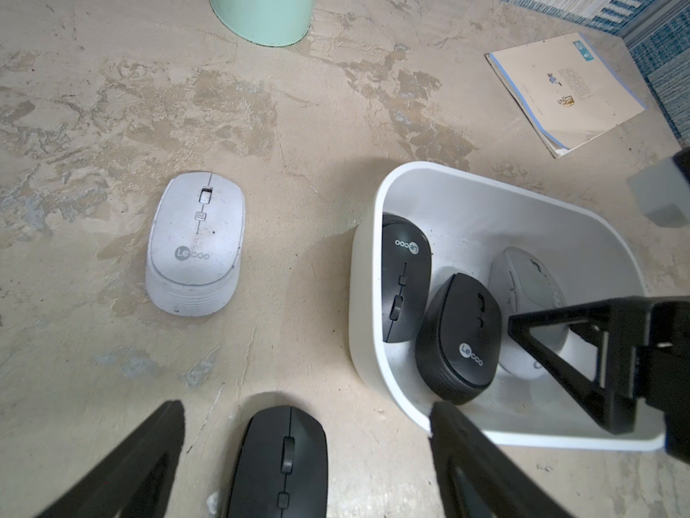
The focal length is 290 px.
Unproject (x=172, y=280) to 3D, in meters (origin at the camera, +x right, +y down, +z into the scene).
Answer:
(-0.102, 0.012, 0.160)

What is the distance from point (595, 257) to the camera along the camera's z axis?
0.917ft

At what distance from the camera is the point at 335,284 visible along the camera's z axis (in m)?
0.230

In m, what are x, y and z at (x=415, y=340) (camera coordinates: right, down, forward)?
(0.054, 0.060, 0.240)

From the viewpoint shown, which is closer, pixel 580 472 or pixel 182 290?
pixel 182 290

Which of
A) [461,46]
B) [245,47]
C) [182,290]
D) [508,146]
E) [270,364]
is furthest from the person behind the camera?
[461,46]

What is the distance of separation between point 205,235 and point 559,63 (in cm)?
57.2

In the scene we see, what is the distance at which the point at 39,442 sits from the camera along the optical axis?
0.137m

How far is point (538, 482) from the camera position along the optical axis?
25.1 cm

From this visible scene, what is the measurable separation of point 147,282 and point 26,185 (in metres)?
0.105

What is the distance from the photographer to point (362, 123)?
0.292m

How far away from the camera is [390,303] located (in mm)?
213

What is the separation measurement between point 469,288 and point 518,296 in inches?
1.61

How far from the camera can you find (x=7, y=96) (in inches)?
6.86

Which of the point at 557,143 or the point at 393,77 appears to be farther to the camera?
the point at 557,143

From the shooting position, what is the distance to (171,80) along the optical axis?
0.226 meters

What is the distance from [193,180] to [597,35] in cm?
76.2

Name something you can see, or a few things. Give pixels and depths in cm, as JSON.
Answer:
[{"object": "black mouse", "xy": [281, 462], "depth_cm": 16.2}, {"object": "white mouse", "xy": [197, 242], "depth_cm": 17.0}]
